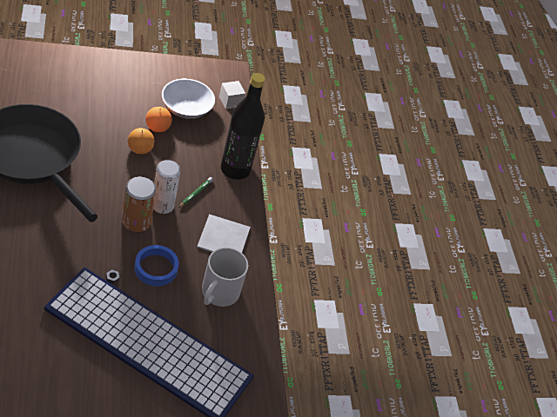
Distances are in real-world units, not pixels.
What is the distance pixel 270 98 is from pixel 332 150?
1.183 feet

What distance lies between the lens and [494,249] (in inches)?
131.51

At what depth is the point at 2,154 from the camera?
202.5cm

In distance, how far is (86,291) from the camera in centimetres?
181.9

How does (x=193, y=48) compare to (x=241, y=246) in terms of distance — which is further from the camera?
(x=193, y=48)

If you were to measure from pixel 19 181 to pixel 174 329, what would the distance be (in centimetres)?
51.2

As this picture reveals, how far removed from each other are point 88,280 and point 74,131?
1.374 ft

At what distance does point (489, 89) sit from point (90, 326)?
8.892 ft

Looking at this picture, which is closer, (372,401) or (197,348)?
(197,348)

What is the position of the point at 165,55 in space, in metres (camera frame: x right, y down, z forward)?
(-0.308, -0.419, 2.372)

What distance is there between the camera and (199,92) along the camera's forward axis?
89.56 inches

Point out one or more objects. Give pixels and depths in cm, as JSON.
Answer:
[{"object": "can", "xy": [138, 204], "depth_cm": 188.7}, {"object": "tile", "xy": [223, 234], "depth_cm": 200.4}]

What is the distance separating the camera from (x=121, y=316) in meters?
1.796

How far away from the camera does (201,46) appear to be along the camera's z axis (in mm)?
3758

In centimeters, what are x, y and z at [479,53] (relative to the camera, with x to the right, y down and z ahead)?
(96.1, -74.1, 414.5)

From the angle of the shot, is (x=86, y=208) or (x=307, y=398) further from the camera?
(x=307, y=398)

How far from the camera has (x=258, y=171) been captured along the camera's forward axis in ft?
7.098

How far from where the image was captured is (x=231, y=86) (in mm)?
2273
